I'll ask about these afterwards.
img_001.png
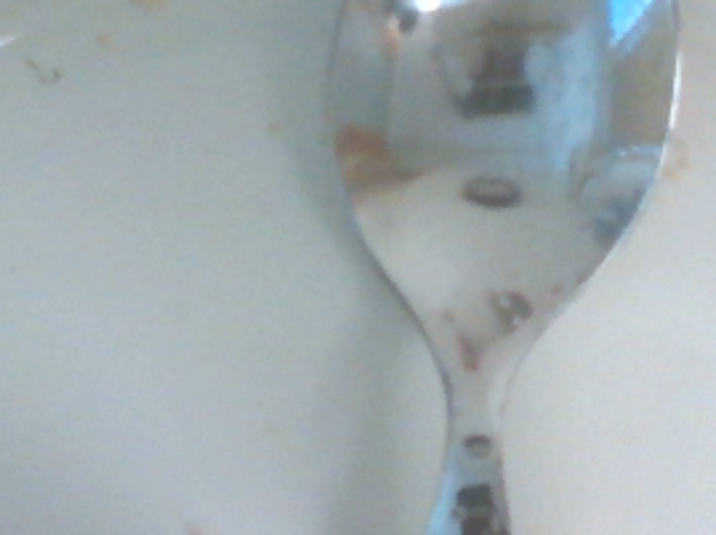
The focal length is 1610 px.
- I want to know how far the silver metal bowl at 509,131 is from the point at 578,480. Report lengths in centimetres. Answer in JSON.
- {"value_cm": 3.7}
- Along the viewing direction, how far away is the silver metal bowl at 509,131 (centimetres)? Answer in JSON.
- {"value_cm": 16.5}
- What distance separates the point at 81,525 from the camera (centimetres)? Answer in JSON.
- {"value_cm": 16.8}
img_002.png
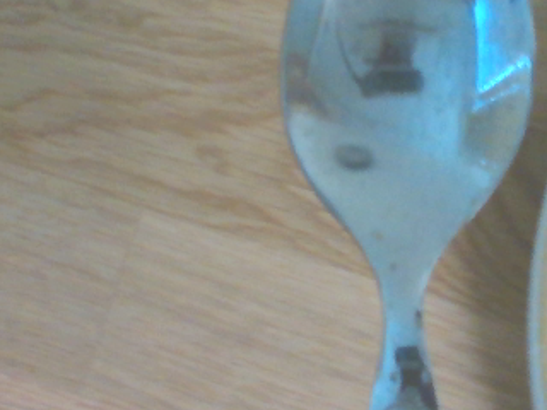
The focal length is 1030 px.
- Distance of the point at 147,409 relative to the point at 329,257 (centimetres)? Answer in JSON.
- {"value_cm": 6.0}
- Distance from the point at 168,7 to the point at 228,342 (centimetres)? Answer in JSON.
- {"value_cm": 8.8}
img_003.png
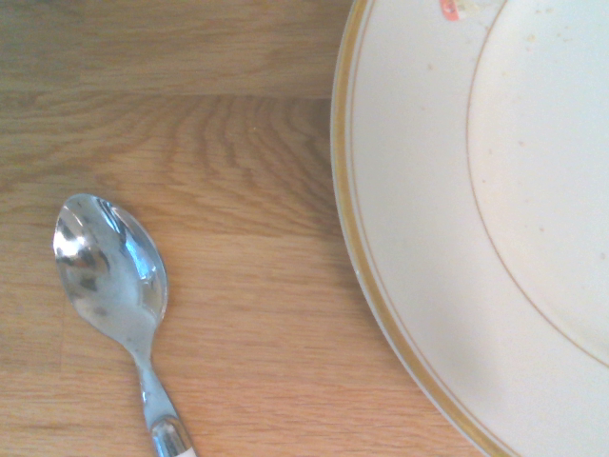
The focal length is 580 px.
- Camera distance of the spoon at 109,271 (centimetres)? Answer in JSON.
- {"value_cm": 18.6}
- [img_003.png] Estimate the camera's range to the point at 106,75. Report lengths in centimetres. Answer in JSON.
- {"value_cm": 21.1}
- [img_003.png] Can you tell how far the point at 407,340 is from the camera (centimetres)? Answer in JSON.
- {"value_cm": 17.6}
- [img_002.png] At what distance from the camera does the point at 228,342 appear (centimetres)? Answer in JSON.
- {"value_cm": 26.4}
